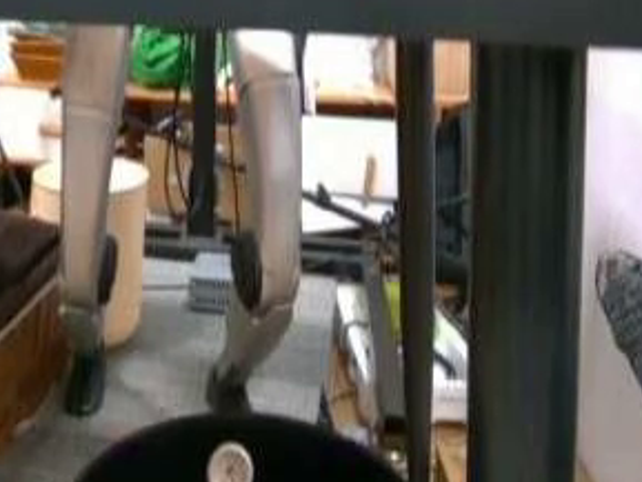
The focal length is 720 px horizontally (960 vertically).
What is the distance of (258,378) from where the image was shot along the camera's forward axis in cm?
146.8

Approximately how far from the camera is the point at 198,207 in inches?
76.69

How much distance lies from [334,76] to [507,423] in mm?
2190

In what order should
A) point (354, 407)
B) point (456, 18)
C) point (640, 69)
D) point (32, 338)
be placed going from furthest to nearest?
point (354, 407) → point (32, 338) → point (640, 69) → point (456, 18)

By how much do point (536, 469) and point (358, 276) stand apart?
177.4 cm

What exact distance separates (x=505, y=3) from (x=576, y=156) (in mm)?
63

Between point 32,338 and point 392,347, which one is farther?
point 392,347

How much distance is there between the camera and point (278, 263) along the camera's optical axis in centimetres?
108.6

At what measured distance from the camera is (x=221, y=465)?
520 mm

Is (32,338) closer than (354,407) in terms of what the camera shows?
Yes

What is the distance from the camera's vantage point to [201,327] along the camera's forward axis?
5.398 ft

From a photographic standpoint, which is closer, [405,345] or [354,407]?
[405,345]

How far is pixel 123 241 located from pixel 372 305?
0.682 meters

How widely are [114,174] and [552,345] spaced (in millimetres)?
1322

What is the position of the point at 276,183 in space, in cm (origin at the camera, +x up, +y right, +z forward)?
(6.5, -7.0, 108.9)

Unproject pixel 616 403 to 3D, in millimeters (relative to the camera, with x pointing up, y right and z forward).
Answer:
(-165, 394, 1044)

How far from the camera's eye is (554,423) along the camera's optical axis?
0.975ft

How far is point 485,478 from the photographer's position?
31.2cm

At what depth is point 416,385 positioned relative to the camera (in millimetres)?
1041

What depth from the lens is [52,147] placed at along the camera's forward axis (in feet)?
7.781

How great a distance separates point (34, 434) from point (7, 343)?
0.524ft

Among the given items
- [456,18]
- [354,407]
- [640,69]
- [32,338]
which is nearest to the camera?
[456,18]

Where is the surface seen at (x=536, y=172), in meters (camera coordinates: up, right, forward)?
(0.018, 0.074, 0.267)
